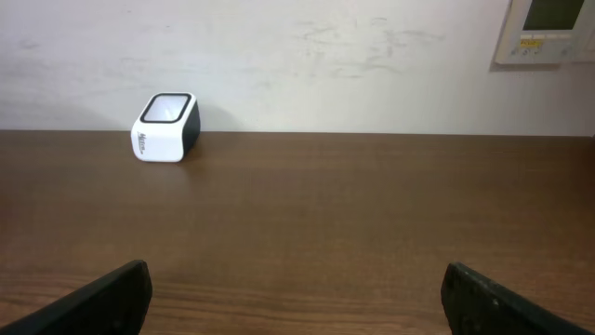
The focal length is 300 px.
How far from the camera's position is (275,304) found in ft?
0.907

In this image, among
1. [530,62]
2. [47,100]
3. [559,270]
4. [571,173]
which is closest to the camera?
[559,270]

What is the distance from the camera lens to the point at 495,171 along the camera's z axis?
0.489 m

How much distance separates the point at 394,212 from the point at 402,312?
14.9cm

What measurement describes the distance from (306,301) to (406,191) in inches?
9.34

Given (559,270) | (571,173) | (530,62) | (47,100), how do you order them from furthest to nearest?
(47,100), (530,62), (571,173), (559,270)

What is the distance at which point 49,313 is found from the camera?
0.061m

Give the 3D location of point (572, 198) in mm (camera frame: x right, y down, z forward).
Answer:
(391, 45, 421)

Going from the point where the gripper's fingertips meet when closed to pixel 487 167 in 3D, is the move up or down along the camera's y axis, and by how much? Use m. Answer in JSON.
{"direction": "up", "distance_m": 0.032}

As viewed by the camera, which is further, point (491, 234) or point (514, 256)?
point (491, 234)

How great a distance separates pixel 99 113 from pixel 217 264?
0.512 meters

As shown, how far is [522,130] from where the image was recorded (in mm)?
614

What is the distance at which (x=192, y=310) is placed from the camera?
0.272 meters

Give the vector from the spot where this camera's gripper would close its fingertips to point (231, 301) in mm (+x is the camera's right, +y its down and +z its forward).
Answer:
(-58, 91, 184)

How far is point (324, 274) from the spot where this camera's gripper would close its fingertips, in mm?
227

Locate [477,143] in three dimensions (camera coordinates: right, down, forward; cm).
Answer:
(35.5, -4.4, 58.3)

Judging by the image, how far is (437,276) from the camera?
30.3cm

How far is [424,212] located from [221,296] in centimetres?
27.1

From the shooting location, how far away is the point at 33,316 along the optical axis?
6.0cm

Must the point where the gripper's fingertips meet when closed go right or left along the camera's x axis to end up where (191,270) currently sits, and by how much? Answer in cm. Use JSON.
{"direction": "left", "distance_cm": 10.7}

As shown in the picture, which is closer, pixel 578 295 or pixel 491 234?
pixel 578 295

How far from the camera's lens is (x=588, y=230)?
364 millimetres

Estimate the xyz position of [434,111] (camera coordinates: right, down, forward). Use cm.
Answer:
(28.1, -11.1, 60.3)

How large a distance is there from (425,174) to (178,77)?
0.491 m

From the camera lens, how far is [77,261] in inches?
12.78

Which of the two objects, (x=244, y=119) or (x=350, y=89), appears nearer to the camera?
(x=350, y=89)

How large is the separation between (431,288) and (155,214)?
33.7cm
